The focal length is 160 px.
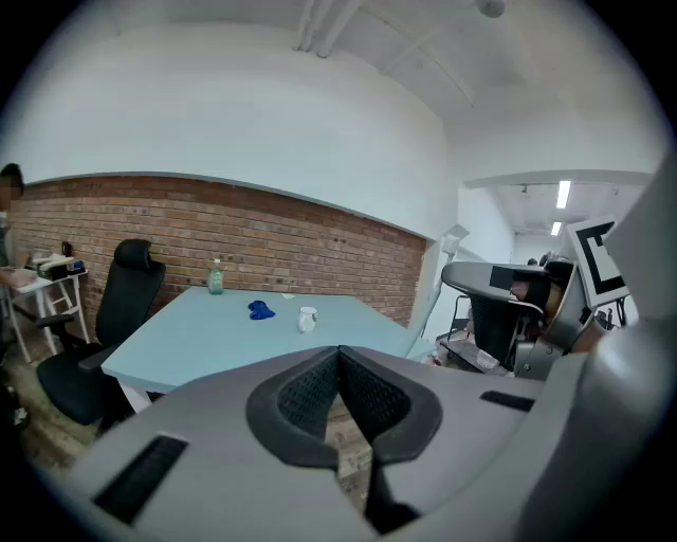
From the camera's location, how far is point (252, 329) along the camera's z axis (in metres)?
0.606

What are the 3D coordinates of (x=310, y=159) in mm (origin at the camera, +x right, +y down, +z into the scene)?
(-189, -743, 941)

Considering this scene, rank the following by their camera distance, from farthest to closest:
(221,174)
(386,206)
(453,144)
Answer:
1. (453,144)
2. (386,206)
3. (221,174)

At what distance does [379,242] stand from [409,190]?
59.7cm

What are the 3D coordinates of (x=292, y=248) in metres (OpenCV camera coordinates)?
(-0.336, -0.157, 1.132)

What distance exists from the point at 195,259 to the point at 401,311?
1.991 metres

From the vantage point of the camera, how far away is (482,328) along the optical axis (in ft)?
0.452

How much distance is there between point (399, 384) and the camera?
0.197 feet

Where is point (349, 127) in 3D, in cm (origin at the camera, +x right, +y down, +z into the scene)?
(8.6, -111.4, 100.6)

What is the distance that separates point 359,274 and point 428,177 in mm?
1313

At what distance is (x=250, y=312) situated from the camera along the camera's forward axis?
0.743 meters

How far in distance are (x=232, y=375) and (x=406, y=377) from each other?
3.37 inches

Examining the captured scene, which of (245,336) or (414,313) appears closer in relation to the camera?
(245,336)

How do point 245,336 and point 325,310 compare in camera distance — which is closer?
point 245,336

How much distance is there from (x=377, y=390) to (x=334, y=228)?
1.243m

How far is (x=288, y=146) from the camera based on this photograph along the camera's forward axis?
2.835 feet

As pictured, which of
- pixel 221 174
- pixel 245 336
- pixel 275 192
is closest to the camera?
pixel 245 336

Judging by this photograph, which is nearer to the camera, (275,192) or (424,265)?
(275,192)

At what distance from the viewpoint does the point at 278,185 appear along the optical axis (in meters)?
0.894

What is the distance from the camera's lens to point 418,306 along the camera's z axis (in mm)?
1783

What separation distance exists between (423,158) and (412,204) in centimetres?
61.0

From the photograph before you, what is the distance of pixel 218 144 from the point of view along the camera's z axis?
681mm

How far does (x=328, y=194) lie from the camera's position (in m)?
1.039
